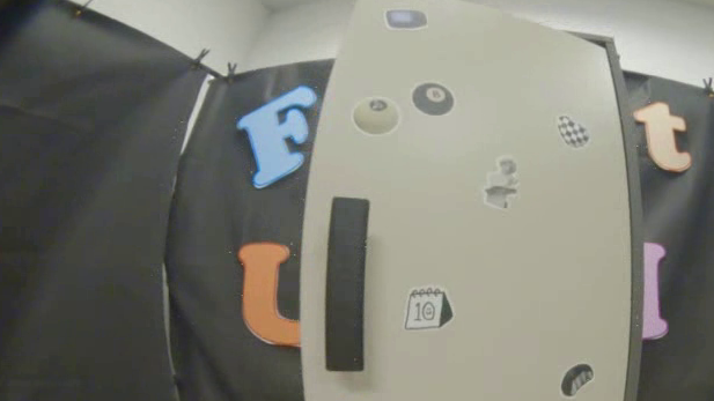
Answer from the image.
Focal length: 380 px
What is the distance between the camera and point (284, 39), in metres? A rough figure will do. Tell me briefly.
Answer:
Point (284, 39) sits 1.90 metres from the camera.
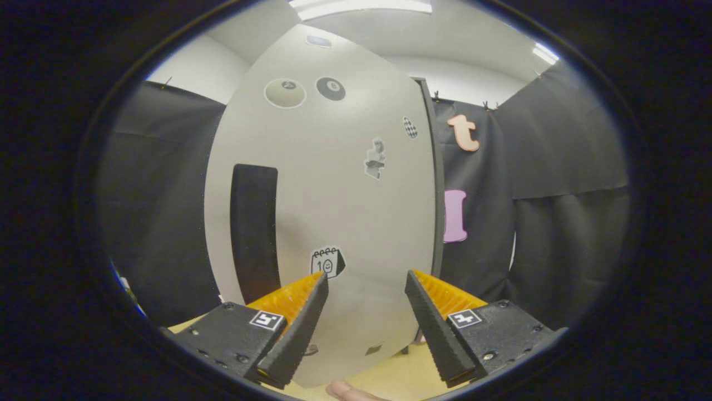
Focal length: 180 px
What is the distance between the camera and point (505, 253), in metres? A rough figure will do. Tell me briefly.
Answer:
Point (505, 253) sits 0.68 metres from the camera.
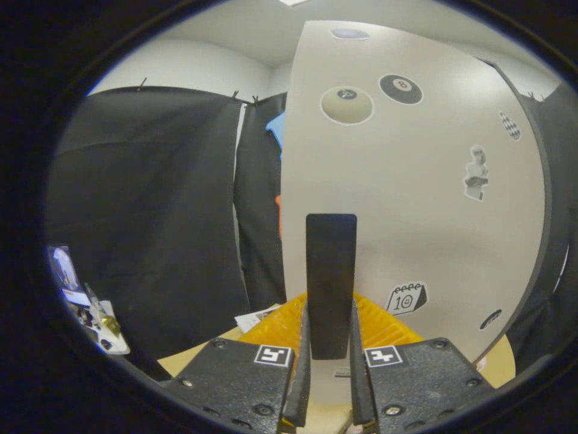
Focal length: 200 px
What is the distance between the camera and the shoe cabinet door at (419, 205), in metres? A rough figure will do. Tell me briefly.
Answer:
The shoe cabinet door at (419, 205) sits 0.15 metres from the camera.
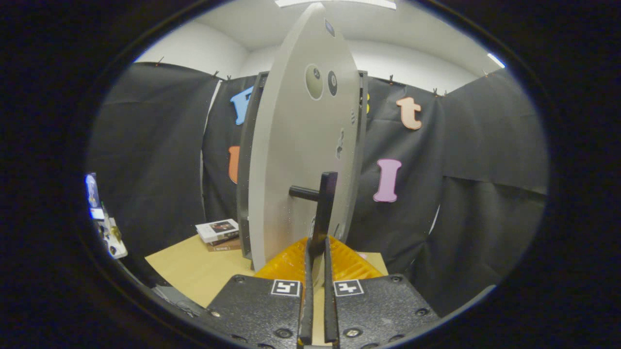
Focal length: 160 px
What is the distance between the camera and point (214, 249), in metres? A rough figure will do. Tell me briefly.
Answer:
Point (214, 249) sits 0.61 metres from the camera.
